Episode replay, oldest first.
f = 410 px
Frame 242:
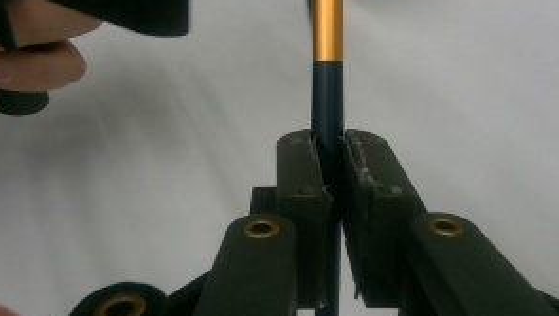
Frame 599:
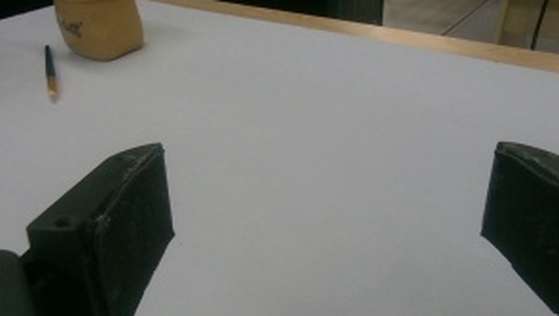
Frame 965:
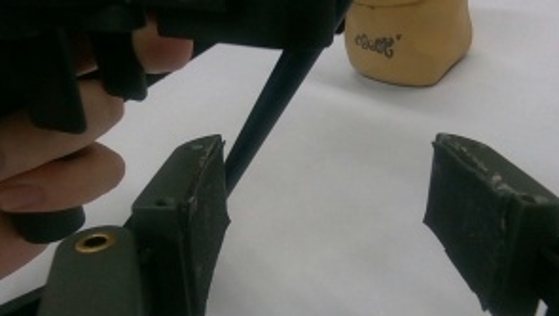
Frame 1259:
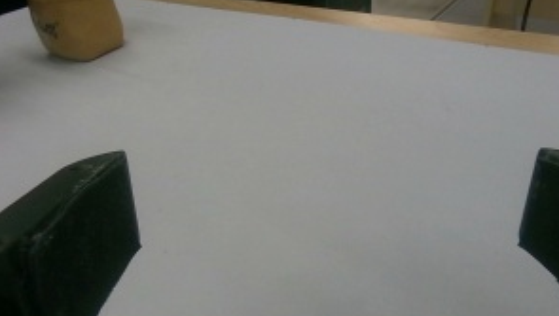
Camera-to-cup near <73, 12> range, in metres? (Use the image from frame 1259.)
Estimated at 0.392 meters.
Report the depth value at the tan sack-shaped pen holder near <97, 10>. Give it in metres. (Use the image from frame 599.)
Somewhere near 0.404 meters.
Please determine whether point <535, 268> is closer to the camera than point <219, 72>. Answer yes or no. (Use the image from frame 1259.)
Yes
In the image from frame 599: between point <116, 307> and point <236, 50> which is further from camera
Point <236, 50> is further.
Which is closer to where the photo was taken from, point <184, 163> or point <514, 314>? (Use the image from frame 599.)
Point <514, 314>, it seems.
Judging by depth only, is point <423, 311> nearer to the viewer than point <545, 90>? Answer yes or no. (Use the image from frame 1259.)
Yes
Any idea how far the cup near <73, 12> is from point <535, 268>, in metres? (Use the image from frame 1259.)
Estimated: 0.414 meters.
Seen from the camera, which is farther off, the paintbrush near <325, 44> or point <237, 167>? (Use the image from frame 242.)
The more distant is point <237, 167>.
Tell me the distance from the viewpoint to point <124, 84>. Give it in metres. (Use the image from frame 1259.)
Around 0.366 meters.
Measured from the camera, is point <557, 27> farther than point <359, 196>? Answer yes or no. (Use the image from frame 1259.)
Yes
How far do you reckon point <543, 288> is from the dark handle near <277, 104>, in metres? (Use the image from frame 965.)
Close to 0.069 meters.
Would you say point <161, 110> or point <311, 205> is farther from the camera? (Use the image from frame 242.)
Point <161, 110> is further away.
